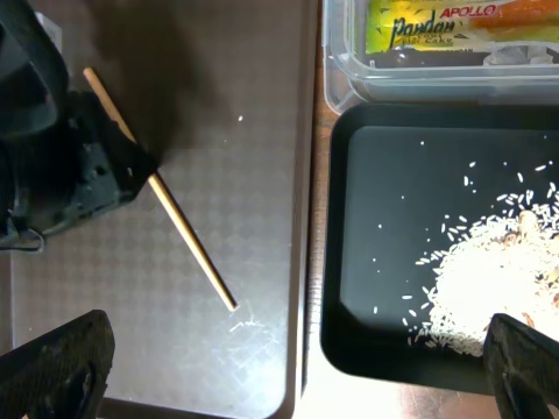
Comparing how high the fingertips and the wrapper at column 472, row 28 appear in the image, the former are lower.
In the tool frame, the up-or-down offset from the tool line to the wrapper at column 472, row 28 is 7.6 cm up.
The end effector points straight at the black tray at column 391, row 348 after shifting 7.5 cm to the right and 14.9 cm down.
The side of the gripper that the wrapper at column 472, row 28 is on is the right.
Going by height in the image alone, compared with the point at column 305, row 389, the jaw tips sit higher.
